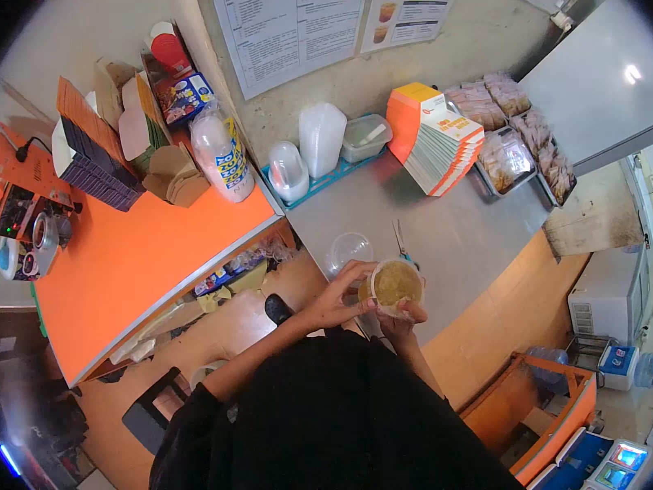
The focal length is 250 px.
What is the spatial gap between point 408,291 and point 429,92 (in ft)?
1.620

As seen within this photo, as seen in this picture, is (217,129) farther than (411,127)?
No

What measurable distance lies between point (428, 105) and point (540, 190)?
661mm

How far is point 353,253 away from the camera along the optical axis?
1.972 feet

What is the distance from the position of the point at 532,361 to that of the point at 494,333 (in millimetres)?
448

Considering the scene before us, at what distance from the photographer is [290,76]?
0.337 meters

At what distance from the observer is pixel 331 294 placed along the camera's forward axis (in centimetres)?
38.5

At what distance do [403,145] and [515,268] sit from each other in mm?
1498

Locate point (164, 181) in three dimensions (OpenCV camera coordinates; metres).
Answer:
(-0.415, -0.166, 0.531)

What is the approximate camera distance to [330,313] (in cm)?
37.2

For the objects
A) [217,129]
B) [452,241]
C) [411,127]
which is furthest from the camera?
[452,241]

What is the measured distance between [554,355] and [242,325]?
7.278ft

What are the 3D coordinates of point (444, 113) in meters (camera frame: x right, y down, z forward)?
(0.281, -0.321, 0.498)

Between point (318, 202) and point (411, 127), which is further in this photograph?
point (318, 202)

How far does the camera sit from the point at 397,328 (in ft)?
1.264

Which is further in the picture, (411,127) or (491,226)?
(491,226)

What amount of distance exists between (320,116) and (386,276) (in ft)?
1.066

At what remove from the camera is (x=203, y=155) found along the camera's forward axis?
42.0 cm

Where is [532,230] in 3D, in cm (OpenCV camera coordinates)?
(73.5, -6.1, 67.3)

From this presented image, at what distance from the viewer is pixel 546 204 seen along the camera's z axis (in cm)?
72.1

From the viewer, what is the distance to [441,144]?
48.3 centimetres

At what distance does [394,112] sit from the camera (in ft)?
1.775

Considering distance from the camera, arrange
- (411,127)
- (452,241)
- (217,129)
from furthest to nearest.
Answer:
1. (452,241)
2. (411,127)
3. (217,129)
